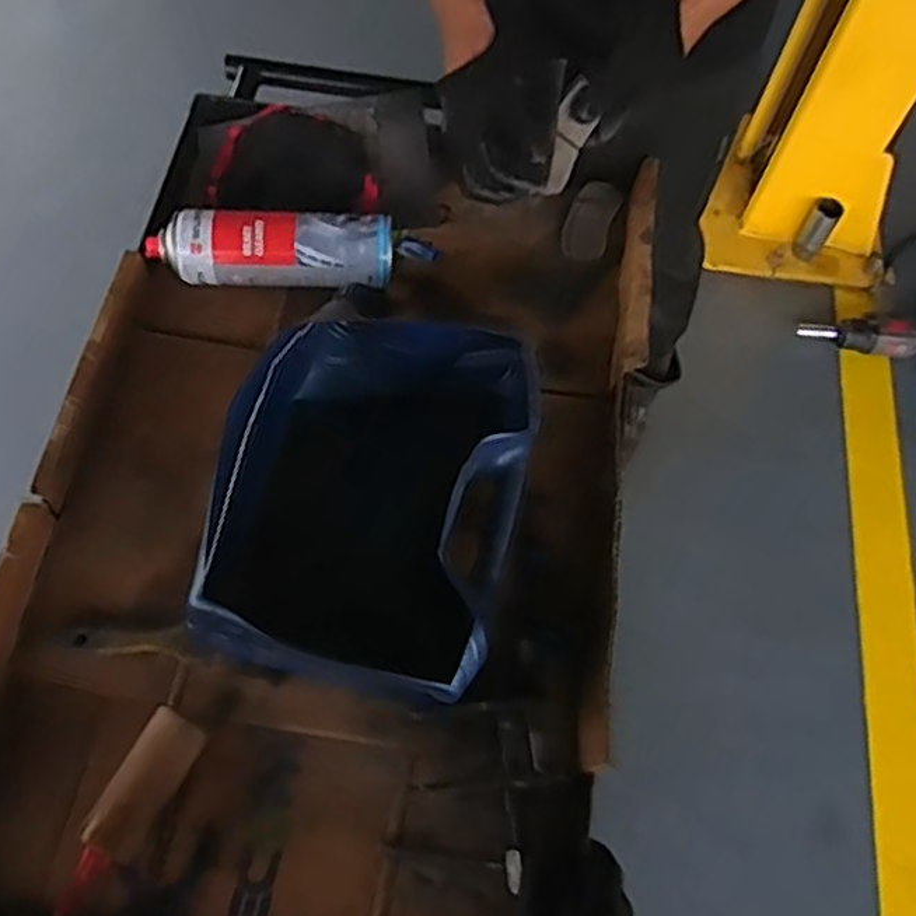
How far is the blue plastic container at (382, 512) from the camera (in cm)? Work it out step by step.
Edge pixels: (409, 319), (331, 684)
True size ≈ 29.2 cm
Size in pixels = √((409 - 331)² + (684 - 319)²) = 373 px
Focal length ≈ 850 px
Distance = focal length · true size / size in pixels = 850 · 29.2 / 373 = 66.5 cm
